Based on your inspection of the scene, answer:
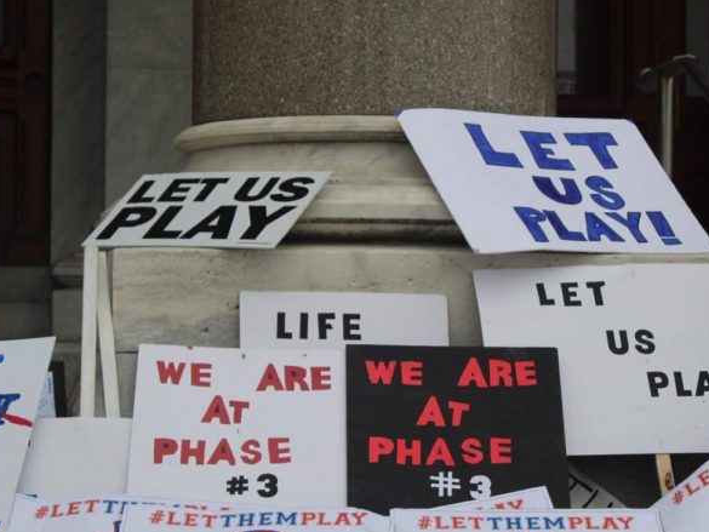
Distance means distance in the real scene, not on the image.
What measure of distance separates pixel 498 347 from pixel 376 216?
2.08 ft

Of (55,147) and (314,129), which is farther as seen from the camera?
(55,147)

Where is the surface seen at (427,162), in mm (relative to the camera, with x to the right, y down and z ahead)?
(236, -334, 5865)

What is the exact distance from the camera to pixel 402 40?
602 cm

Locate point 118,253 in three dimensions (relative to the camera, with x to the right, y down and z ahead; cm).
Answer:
(-75, -4, 569)

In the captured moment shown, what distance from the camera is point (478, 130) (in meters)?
5.99

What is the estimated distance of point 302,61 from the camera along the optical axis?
19.9 ft

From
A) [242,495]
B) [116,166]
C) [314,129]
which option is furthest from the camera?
[116,166]

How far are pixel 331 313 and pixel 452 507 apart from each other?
36.6 inches

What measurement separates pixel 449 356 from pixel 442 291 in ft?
1.53

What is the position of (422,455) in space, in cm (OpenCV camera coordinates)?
(20, 55, 523)

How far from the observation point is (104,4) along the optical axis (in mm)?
10167

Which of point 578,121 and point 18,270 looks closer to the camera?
point 578,121

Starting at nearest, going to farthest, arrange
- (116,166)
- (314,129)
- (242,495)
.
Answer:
(242,495) → (314,129) → (116,166)

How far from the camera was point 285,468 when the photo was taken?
16.9 ft

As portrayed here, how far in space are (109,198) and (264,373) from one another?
4.70 m

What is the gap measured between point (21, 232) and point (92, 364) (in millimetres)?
4892

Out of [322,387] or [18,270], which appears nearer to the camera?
[322,387]

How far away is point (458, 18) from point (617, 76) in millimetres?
5451

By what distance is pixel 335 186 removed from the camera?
19.5ft

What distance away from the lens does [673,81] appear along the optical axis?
7.18 meters

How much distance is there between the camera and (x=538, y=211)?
5761 millimetres

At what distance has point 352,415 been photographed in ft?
17.2
